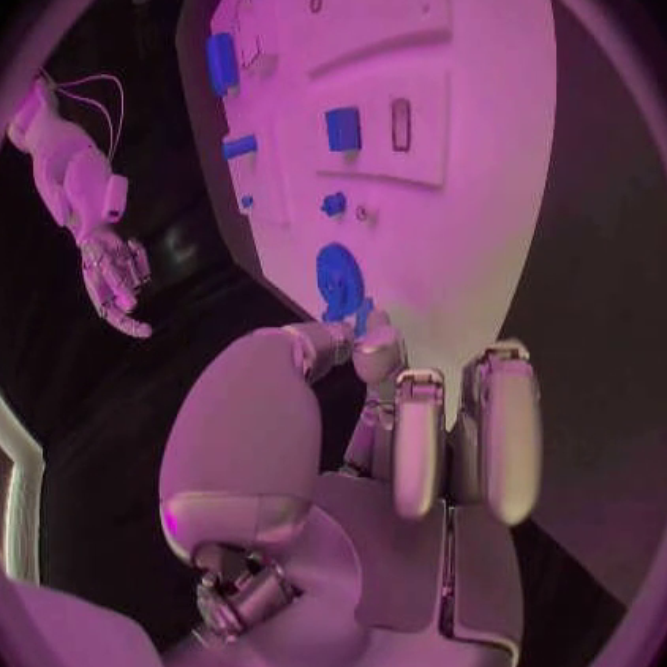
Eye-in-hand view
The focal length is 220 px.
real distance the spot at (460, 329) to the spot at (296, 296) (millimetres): 267
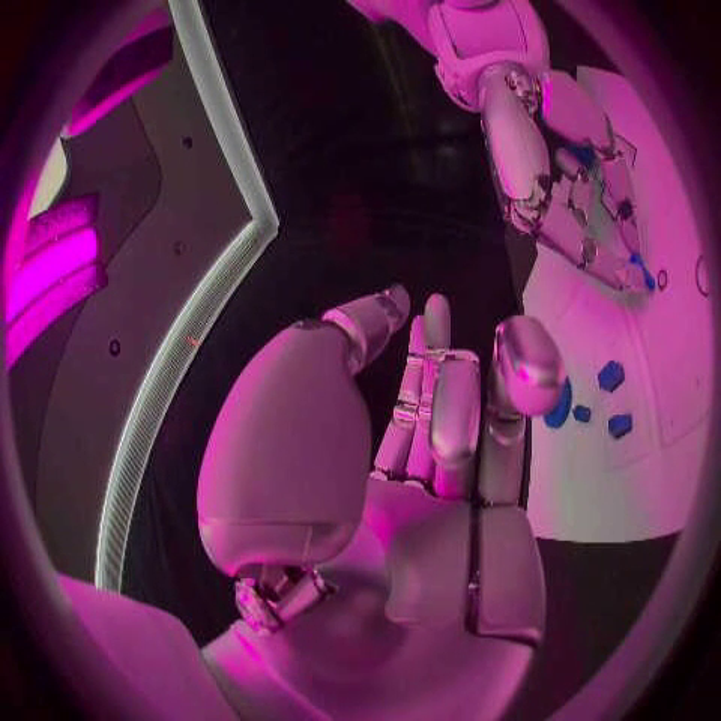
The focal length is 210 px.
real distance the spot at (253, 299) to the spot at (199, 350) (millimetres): 605
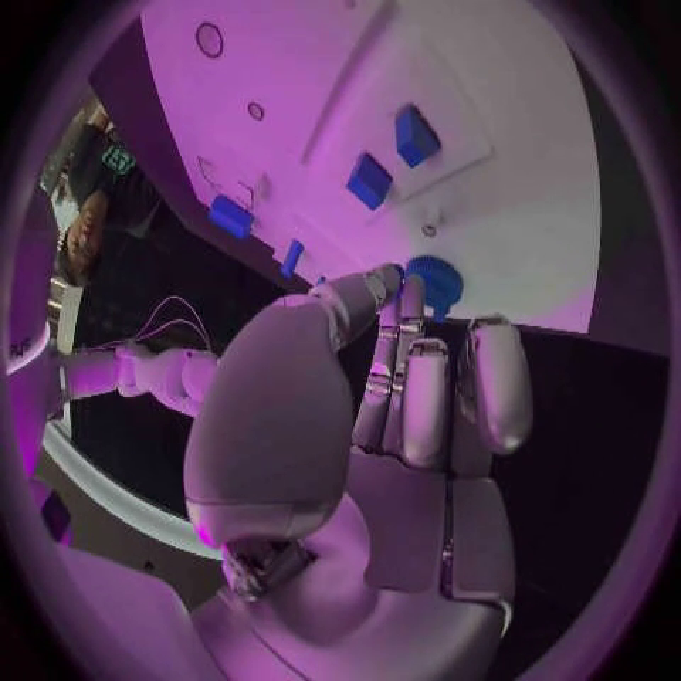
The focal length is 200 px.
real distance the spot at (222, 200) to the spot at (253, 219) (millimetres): 50
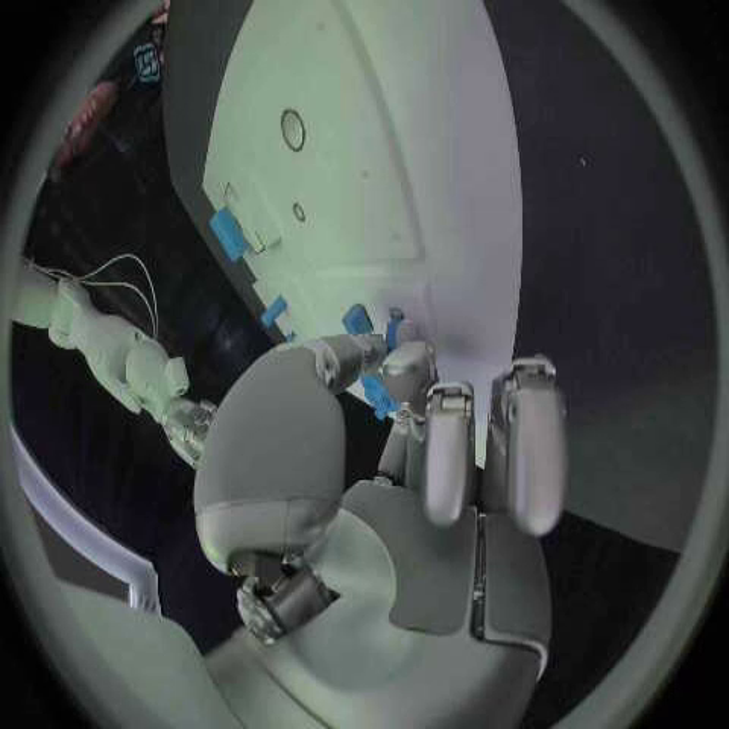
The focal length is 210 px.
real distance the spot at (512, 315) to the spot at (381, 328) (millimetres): 97
